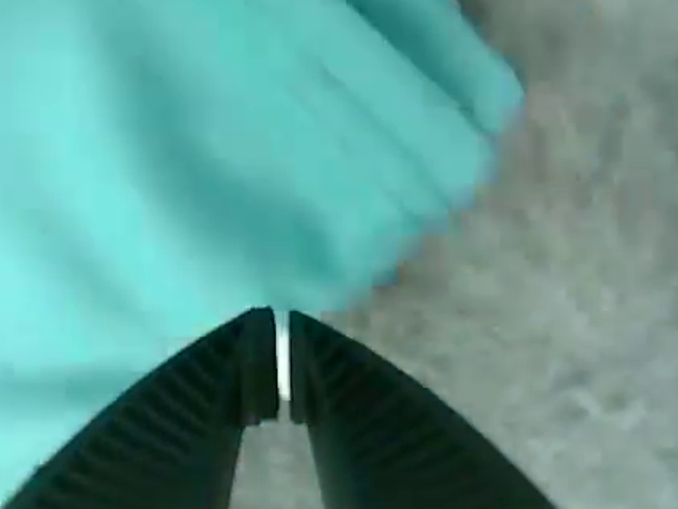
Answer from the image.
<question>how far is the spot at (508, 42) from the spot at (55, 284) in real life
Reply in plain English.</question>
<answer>Measured point to point, the spot at (55, 284) and the spot at (508, 42) are 11.5 cm apart.</answer>
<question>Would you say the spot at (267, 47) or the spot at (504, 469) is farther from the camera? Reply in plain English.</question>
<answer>Measured from the camera, the farther of the spot at (267, 47) and the spot at (504, 469) is the spot at (267, 47).</answer>
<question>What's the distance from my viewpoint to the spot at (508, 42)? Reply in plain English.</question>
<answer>The camera sees the spot at (508, 42) at a depth of 14.6 cm.</answer>
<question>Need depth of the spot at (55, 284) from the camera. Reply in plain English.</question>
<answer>The depth at the spot at (55, 284) is 16.7 cm.</answer>
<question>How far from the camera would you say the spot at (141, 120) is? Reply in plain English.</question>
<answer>Looking through the camera, the spot at (141, 120) is about 15.0 cm away.</answer>
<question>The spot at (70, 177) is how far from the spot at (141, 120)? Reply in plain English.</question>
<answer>The estimated distance from the spot at (70, 177) to the spot at (141, 120) is 2.1 cm.</answer>
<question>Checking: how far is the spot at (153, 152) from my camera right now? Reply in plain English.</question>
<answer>By my estimate, the spot at (153, 152) is 15.3 cm from the camera.</answer>
